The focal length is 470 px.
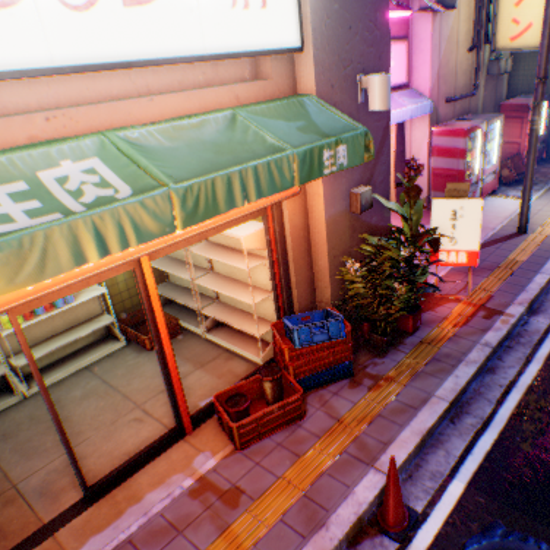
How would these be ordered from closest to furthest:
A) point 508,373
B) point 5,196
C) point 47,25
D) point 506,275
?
1. point 5,196
2. point 47,25
3. point 508,373
4. point 506,275

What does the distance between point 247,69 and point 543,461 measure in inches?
215

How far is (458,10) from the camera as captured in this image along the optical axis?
10759 millimetres

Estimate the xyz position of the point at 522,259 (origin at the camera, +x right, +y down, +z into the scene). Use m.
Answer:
(4.90, -0.31, 8.73)

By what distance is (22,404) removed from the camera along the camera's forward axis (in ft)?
22.2

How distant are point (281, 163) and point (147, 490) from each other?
368cm

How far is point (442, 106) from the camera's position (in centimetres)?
1125

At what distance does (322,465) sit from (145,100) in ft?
13.3

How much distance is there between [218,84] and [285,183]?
157cm

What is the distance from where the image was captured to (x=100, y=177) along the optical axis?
3.63 meters

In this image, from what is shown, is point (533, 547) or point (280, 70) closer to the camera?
point (533, 547)

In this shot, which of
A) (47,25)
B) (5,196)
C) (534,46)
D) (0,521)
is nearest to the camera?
(5,196)

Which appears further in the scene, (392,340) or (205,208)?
(392,340)

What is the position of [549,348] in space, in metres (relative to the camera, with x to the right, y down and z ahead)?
(4.10, 1.10, 6.56)

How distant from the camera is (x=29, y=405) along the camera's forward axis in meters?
6.71

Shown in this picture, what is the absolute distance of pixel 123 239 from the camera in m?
3.36

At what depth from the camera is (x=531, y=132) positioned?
29.3 ft

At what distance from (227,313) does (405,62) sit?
729cm

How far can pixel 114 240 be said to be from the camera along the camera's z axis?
333cm

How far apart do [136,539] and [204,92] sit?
4.35 m

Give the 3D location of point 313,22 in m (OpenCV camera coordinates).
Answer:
(0.45, -2.76, 5.12)

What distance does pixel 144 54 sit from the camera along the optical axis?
4040mm

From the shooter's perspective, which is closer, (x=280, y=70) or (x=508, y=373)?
(x=280, y=70)
